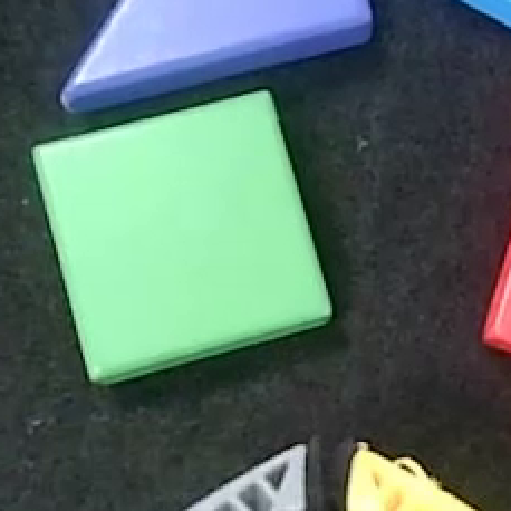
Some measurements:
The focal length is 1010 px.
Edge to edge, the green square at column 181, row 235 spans 3.8 centimetres.
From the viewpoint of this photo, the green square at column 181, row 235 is 15.7 centimetres away.
